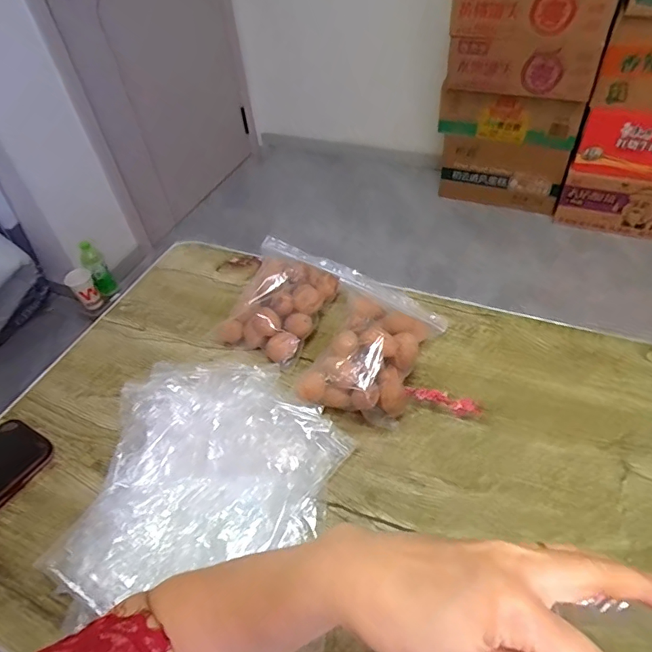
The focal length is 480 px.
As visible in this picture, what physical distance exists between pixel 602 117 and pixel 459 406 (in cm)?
141.6

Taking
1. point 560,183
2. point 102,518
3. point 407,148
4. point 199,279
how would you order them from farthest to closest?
1. point 407,148
2. point 560,183
3. point 199,279
4. point 102,518

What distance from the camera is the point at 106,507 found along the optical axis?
46.0cm

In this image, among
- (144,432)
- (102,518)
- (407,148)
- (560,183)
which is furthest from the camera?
(407,148)

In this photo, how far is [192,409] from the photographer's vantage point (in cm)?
52.2

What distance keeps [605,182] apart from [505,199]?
1.081ft

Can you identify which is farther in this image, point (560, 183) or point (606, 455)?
point (560, 183)

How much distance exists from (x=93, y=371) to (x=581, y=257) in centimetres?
152.3

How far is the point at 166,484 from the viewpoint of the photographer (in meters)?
0.476

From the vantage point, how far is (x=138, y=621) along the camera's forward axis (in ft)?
1.031

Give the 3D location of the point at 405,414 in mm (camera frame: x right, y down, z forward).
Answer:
(88, 98, 529)

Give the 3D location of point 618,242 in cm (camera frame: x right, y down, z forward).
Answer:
(95.5, -27.3, 155.9)

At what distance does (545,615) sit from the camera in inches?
8.18

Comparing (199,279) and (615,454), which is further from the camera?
(199,279)

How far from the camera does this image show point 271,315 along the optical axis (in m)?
0.576

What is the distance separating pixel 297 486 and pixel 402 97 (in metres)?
1.736

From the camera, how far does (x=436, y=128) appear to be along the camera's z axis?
1828 mm

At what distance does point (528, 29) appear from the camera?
4.583 feet

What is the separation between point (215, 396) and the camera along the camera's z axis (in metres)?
0.530

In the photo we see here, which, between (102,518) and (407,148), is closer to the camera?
(102,518)

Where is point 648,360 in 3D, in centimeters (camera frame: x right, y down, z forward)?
(37.3, 4.0, 55.1)

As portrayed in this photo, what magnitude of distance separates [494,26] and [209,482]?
5.038 feet

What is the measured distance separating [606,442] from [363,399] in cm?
25.3
